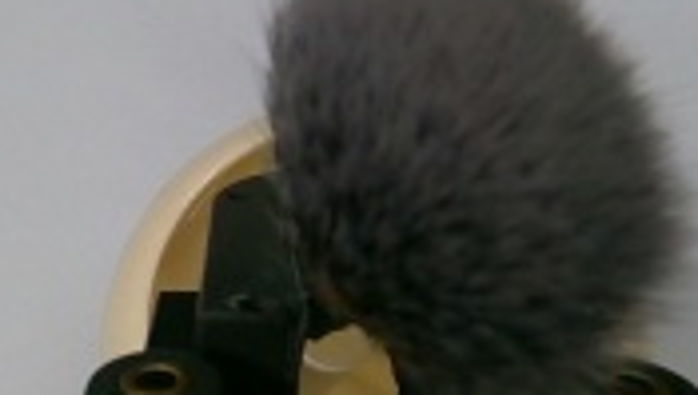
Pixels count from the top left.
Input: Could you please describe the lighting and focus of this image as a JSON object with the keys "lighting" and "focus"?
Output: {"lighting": "dim", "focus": "soft and blurry"}
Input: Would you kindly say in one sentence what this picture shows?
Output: A fluffy dark grey object is seen close up in front of a round cream-coloured item and some black gripper parts, against a plain pale background.
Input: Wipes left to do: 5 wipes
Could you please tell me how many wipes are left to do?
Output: There are 5 wipes left to do.
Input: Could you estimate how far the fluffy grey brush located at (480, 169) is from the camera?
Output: 6.5 cm.
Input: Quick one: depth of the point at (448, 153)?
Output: 6.5 cm.
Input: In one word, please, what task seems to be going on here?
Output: Cleaning
